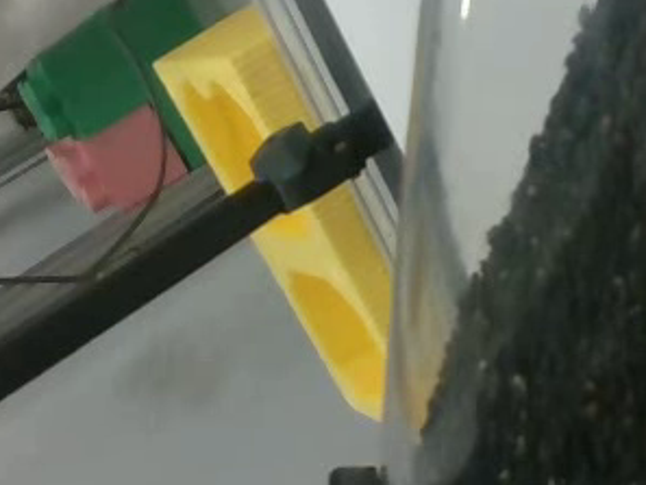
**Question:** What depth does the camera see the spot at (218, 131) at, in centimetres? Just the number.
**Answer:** 89.6

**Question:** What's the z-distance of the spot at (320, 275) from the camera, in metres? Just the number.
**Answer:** 0.862

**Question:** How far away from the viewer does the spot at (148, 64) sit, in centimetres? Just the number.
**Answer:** 231.4

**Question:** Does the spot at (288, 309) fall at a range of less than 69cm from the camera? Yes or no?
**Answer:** No.

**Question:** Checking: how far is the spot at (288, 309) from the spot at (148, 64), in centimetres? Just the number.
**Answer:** 77.8

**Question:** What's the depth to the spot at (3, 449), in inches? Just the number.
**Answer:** 68.3

